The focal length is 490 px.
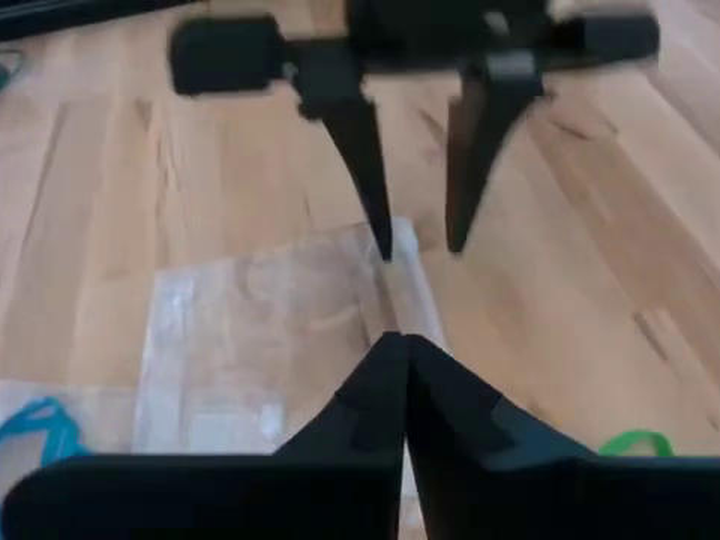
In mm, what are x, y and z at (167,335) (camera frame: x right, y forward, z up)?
(-104, 263, -35)

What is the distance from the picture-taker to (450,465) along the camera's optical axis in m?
0.070

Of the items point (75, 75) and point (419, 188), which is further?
point (75, 75)

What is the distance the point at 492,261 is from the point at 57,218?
282 millimetres

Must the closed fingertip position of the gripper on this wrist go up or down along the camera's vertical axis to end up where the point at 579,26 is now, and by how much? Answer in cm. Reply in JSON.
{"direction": "up", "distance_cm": 11.2}

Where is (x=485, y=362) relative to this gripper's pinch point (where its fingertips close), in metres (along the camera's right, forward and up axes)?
(0.050, 0.127, -0.025)

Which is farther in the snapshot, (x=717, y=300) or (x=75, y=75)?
(x=75, y=75)

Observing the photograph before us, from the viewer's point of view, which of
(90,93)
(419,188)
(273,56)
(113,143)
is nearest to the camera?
(273,56)

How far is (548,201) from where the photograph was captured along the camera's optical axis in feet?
0.951

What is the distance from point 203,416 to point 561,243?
0.692 feet

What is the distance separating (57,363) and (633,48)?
30.8 cm

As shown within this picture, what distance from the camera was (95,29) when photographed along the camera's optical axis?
18.19 inches

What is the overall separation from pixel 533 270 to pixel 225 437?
0.589 feet

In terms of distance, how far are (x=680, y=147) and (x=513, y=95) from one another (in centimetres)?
18.7

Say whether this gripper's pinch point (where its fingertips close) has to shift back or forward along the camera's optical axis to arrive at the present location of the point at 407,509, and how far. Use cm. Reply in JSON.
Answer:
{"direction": "forward", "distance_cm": 9.2}

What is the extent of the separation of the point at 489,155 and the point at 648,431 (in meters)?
0.140

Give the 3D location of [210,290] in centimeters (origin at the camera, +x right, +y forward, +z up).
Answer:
(-8.5, 27.7, -1.2)

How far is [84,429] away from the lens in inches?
9.30

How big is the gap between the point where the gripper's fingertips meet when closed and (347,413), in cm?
4.3

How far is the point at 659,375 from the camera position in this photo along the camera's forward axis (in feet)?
0.735

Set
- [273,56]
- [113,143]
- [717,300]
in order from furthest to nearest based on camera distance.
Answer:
[113,143], [717,300], [273,56]

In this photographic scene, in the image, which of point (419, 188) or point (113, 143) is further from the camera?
point (113, 143)

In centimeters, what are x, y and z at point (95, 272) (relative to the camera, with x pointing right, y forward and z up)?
(-16.0, 29.3, -0.1)

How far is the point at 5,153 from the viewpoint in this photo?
0.369 meters

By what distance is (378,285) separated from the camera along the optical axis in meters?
0.268

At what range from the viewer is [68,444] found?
9.04 inches

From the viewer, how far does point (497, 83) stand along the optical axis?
182mm
